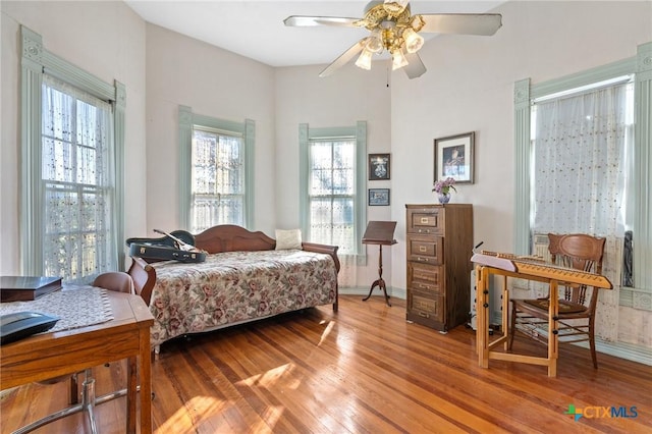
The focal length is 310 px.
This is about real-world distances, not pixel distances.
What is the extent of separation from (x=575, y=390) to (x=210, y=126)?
4.44 metres

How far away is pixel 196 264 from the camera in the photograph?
10.2 feet

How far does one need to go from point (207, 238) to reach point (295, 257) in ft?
3.89

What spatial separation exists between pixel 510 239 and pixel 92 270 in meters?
4.03

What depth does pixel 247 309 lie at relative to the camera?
301cm

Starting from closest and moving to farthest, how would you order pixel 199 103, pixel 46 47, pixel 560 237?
pixel 46 47, pixel 560 237, pixel 199 103

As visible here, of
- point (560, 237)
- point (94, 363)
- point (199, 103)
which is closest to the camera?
point (94, 363)

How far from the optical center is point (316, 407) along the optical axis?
1883 mm

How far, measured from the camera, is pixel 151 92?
11.8 ft

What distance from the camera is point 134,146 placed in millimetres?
3354

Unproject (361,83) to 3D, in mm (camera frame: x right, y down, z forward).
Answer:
(510, -1943, 4430)

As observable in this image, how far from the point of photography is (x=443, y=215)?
10.0ft

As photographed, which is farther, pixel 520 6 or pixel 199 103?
pixel 199 103

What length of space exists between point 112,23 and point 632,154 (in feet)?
15.7

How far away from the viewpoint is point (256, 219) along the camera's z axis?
175 inches

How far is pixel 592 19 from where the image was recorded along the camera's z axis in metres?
2.61

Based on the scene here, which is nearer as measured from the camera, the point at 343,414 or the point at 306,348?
the point at 343,414

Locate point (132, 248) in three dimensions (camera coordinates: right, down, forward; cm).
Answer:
(-180, 29, 285)

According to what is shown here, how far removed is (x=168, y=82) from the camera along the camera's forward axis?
12.2ft

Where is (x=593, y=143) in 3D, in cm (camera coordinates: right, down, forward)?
(230, -64, 263)

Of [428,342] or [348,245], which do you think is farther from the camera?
[348,245]

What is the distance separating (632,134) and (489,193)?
1.17 meters

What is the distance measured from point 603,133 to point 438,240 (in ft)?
5.29
